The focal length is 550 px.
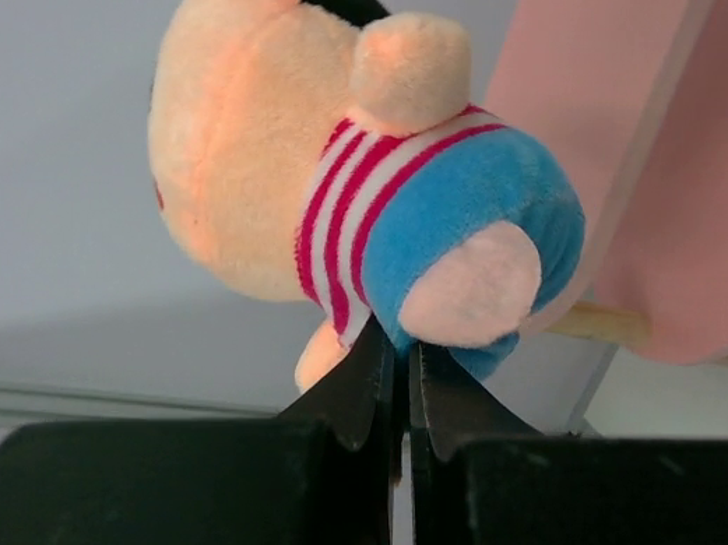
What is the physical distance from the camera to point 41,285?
1.728ft

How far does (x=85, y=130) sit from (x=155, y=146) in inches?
14.89

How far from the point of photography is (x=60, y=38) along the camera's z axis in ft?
1.485

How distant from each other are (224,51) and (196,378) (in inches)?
19.93

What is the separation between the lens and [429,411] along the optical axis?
0.265 ft

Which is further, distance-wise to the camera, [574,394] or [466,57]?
[574,394]

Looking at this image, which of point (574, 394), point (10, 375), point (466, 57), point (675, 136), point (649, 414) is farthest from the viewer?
point (574, 394)

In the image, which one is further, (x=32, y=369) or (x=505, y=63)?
(x=32, y=369)

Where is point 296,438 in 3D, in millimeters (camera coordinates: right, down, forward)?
(-4, 11, 36)

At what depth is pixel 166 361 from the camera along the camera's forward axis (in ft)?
1.927

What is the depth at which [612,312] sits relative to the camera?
1.418 feet

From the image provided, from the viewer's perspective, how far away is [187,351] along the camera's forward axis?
589 millimetres

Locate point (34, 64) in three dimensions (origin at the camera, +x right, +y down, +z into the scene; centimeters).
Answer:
(-27.0, -17.0, 45.6)

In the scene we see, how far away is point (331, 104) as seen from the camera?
0.468 feet

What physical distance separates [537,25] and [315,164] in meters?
0.314

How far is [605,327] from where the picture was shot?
425 millimetres

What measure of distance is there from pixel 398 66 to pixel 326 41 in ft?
0.127
